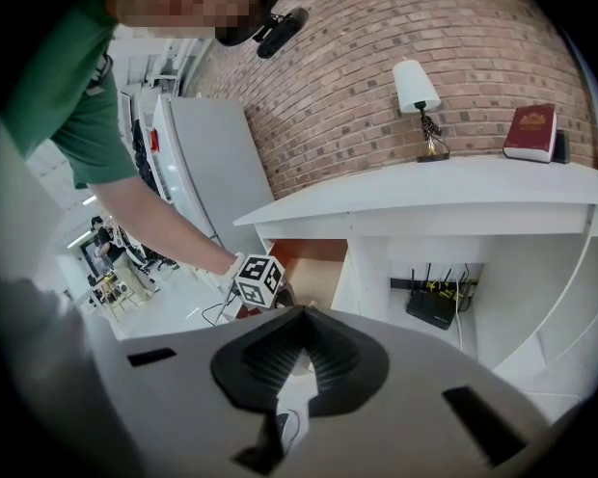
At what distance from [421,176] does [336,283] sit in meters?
0.333

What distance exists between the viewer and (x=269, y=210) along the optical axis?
391 millimetres

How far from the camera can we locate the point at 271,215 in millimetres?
312

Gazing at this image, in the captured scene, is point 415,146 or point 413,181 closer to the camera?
point 413,181

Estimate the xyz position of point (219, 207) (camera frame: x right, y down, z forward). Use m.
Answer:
(-0.436, -0.169, 0.730)

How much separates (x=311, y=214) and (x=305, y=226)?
106 millimetres

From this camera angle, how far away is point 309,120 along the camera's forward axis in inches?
26.45

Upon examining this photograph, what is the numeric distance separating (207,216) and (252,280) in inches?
24.01

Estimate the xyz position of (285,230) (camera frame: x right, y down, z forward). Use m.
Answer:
(-0.035, -0.022, 0.386)

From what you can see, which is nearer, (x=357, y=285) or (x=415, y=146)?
(x=357, y=285)

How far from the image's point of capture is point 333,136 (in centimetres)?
65.3

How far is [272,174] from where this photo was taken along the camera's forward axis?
1.027 meters

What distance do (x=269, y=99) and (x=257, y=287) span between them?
1.097m

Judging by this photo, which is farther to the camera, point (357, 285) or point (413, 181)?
point (357, 285)

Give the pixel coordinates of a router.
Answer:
(432, 305)

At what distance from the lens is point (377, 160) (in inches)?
23.45

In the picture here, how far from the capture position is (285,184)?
3.302ft

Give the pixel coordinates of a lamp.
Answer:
(416, 90)

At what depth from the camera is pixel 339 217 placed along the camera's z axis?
270 mm
